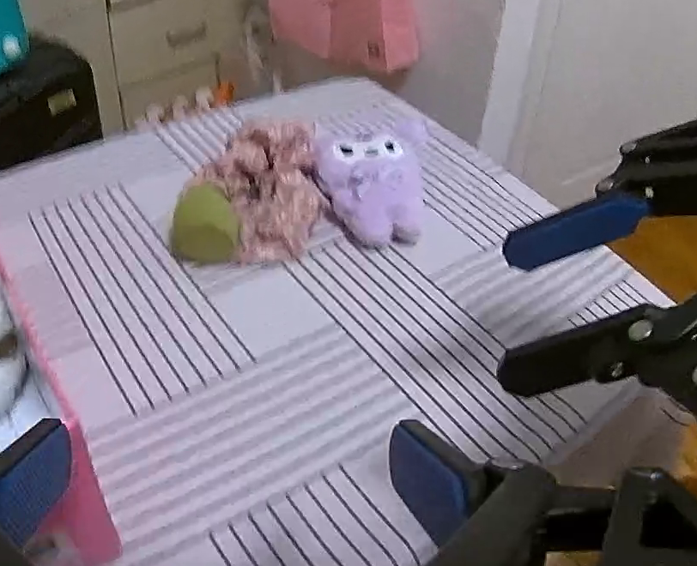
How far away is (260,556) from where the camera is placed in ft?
0.835

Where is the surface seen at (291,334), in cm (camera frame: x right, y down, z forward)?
(-3.1, 2.8, 34.8)

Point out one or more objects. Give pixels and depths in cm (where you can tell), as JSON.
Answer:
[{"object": "striped table", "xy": [304, 370], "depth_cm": 33.2}, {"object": "pink box", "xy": [81, 464]}]

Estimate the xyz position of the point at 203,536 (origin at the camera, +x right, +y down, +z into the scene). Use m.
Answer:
(-0.059, 0.110, 0.258)

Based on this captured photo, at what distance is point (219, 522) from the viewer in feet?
0.865

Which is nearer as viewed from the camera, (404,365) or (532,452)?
(532,452)

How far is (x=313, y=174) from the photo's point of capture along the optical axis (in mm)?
432

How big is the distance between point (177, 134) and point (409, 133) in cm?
18.2

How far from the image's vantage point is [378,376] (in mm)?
334

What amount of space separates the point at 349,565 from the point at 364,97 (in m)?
0.422

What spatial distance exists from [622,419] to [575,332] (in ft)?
0.659

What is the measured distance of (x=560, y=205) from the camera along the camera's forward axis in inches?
51.12

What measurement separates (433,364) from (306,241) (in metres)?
0.115

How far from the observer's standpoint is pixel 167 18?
1164 mm

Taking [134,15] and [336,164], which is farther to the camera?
[134,15]

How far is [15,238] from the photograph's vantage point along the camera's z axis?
380 millimetres

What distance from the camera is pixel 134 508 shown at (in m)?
0.262

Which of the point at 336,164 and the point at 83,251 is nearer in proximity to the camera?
the point at 83,251
